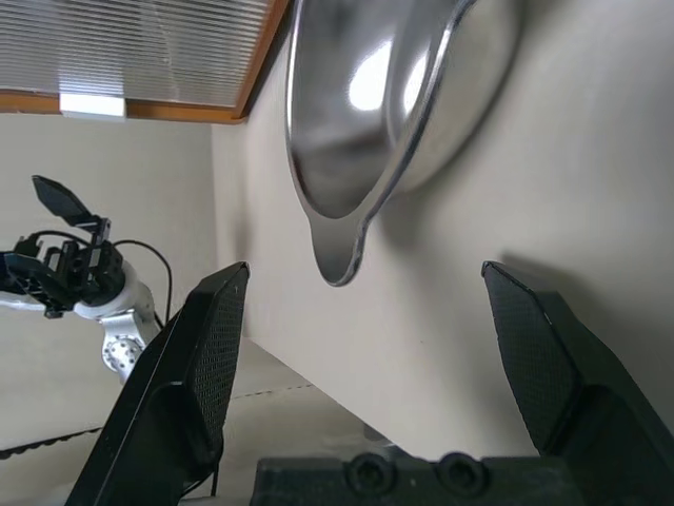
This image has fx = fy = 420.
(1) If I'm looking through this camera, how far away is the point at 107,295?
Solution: 41.4 centimetres
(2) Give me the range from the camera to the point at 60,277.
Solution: 36.1 centimetres
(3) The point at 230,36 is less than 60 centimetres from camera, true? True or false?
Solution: true
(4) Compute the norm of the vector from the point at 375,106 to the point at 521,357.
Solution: 13.4 centimetres
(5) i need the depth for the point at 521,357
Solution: 8.5 centimetres
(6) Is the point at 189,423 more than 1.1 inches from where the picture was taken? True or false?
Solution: true
